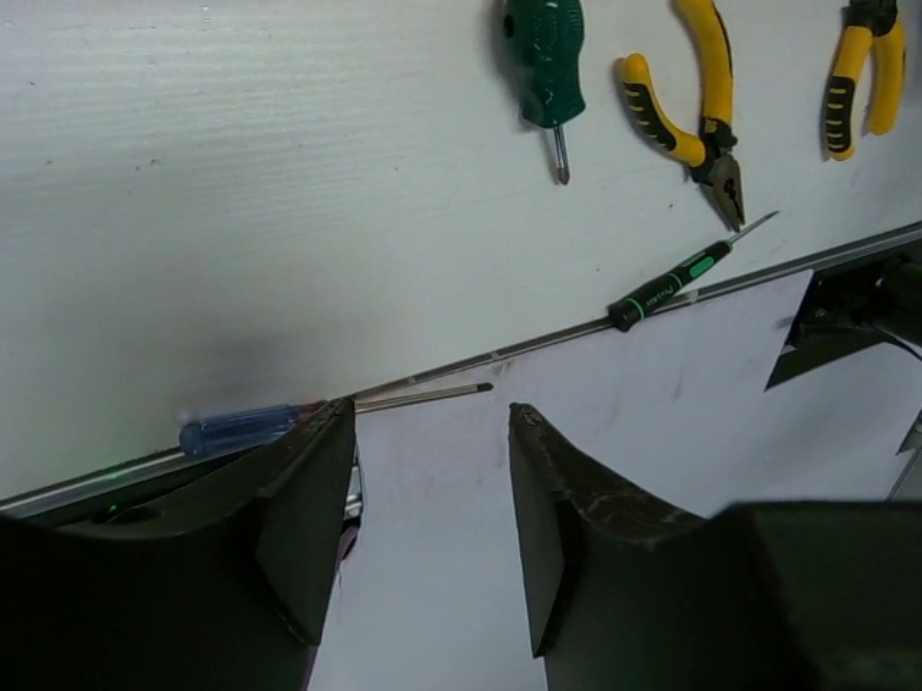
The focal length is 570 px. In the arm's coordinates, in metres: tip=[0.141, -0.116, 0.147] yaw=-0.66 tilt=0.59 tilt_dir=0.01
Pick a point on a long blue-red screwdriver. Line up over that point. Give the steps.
Long blue-red screwdriver: at (244, 428)
Spot straight below the gripper: (297, 251)
Error right in the image ≈ -0.039 m
Error up in the image ≈ -0.083 m
Image right, in the arm's axes = (cos(yaw), sin(yaw)) = (cos(-0.66), sin(-0.66)) = (0.790, -0.613)
Image up, in the arm's axes = (-sin(yaw), cos(yaw)) = (0.613, 0.790)
Move = error right × image right + error up × image up = -0.039 × (0.790, -0.613) + (-0.083) × (0.613, 0.790) = (-0.082, -0.042) m
Target = tip + move = (0.141, -0.116) + (-0.082, -0.042) = (0.059, -0.158) m
Length of the move = √((-0.082)² + (-0.042)²) = 0.092 m
Lined up before the move (within 0.02 m)? 0.092 ≥ 0.02, so no
